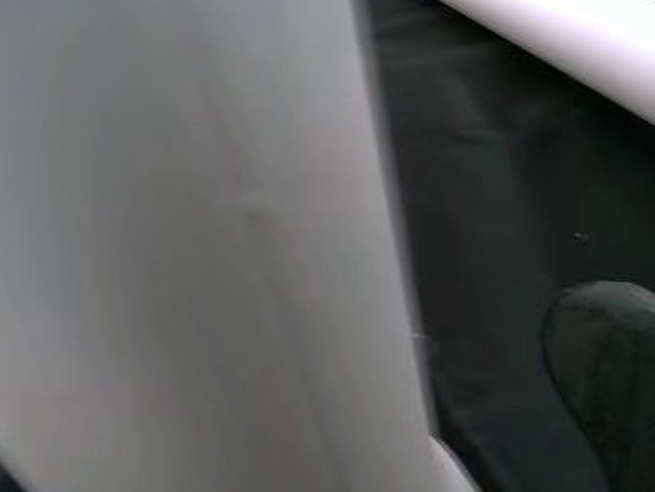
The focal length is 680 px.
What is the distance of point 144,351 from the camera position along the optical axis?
0.185ft

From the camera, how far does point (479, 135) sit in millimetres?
280

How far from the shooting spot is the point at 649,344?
0.246ft

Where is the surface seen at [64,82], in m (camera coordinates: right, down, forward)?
(-0.019, -0.012, 0.047)

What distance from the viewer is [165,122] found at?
0.05 meters

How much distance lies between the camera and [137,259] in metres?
0.05

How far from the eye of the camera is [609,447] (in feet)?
0.27

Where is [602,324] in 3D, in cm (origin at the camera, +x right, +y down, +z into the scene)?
(3.4, 1.0, 8.4)

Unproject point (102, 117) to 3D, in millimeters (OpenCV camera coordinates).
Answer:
(-16, -9, 48)

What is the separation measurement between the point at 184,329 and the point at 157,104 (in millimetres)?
19

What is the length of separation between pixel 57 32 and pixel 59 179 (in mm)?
10

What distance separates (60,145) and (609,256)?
180 mm

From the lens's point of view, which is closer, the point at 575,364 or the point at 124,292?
the point at 124,292

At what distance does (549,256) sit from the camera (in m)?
0.20

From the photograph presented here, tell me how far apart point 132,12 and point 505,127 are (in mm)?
254

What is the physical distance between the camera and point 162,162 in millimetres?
50

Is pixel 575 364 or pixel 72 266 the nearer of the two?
pixel 72 266

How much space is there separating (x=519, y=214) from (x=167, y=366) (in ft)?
0.60

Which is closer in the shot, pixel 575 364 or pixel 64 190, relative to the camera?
pixel 64 190

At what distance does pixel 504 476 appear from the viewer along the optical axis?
5.19 inches
